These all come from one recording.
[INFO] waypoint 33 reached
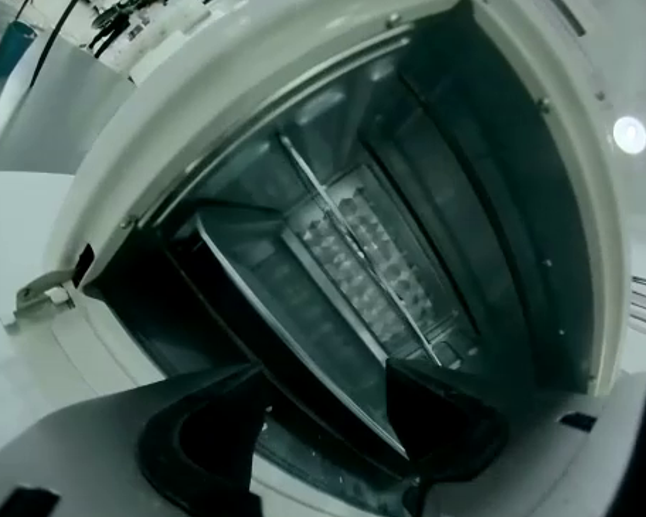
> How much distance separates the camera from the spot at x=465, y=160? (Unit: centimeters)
11.4
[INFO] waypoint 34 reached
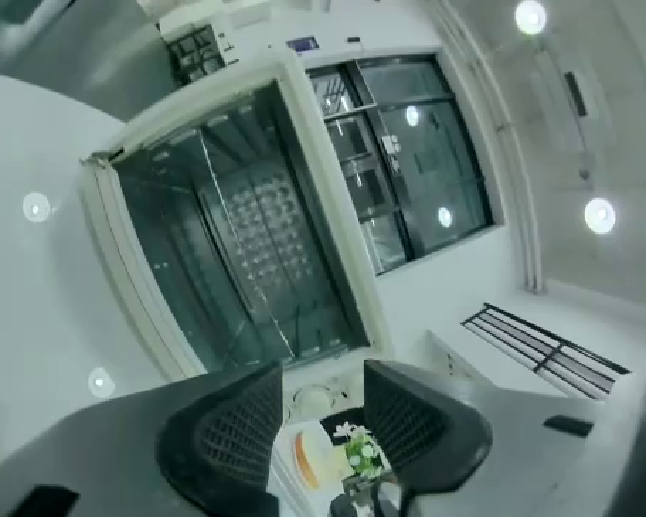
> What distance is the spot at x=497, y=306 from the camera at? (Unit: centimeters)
322.9
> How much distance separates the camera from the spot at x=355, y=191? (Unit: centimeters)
311.1
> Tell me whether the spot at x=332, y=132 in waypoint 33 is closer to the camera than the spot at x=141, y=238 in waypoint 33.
Nope
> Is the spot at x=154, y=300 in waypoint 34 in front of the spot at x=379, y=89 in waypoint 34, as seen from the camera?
Yep
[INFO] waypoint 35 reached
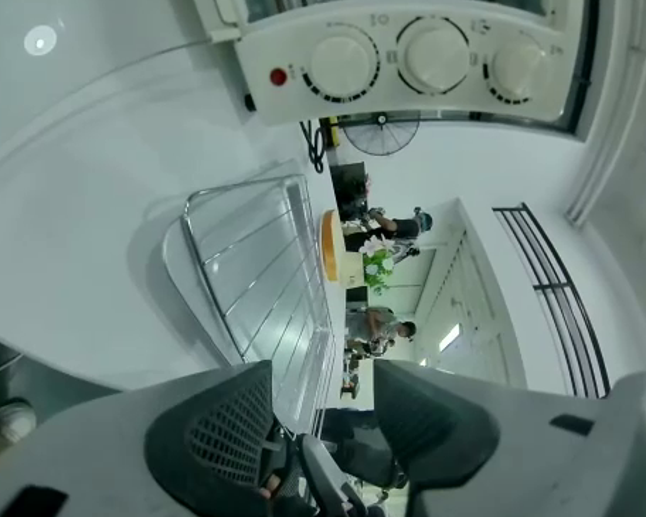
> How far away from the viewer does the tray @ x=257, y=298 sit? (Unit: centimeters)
18.3
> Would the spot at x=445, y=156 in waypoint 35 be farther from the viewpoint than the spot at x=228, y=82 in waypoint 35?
Yep
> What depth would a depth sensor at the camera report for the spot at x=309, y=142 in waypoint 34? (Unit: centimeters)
18.4
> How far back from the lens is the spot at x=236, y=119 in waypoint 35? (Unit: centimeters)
15.2
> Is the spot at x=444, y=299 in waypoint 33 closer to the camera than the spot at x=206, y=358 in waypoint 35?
Nope
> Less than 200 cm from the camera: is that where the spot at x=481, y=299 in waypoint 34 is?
Nope
